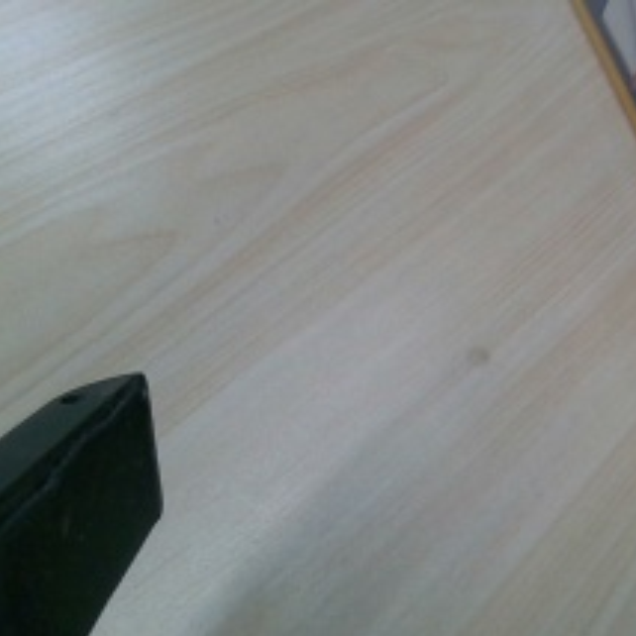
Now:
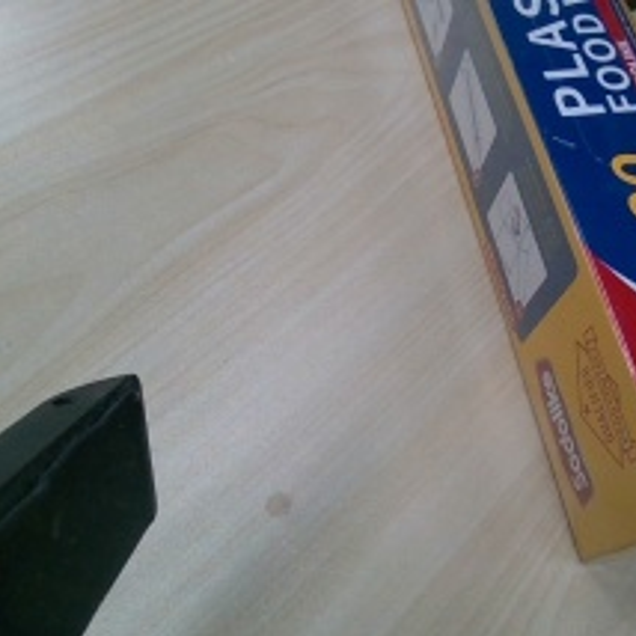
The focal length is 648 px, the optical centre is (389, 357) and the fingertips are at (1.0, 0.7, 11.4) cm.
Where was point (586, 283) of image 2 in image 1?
out of view
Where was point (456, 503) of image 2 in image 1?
out of view
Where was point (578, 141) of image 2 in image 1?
out of view
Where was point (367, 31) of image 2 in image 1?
out of view
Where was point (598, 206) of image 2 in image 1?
out of view
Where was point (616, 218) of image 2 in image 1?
out of view
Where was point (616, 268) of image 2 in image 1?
out of view
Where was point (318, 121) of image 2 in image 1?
[478, 42]
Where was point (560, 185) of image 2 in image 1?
out of view
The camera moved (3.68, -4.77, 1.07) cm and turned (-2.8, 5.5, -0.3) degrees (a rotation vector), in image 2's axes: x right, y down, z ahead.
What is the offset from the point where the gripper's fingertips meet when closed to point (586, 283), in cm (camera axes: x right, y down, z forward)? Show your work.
Match in image 1: out of view, so can't triangulate
Depth ≈ 15.8 cm
Right of the camera = (x − centre x) × depth ÷ focal length = (586 − 389) × 15.8 ÷ 648 = 4.8 cm
Down from the camera = (y − centre y) × depth ÷ focal length = (283 − 357) × 15.8 ÷ 648 = -1.8 cm
Offset = (right, down, depth) − fingertips = (4.8, -1.8, 15.8) − (1.0, 0.7, 11.4) = (3.8, -2.5, 4.4) cm
Would the fingertips close on that exact spot? no
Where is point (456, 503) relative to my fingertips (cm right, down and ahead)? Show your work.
Match in image 1: out of view, so can't triangulate
Depth ≈ 18.1 cm
Right of the camera = (x − centre x) × depth ÷ focal length = (456 − 389) × 18.1 ÷ 648 = 1.9 cm
Down from the camera = (y − centre y) × depth ÷ focal length = (503 − 357) × 18.1 ÷ 648 = 4.1 cm
Offset = (right, down, depth) − fingertips = (1.9, 4.1, 18.1) − (1.0, 0.7, 11.4) = (0.9, 3.4, 6.7) cm
Would the fingertips close on that exact spot? no
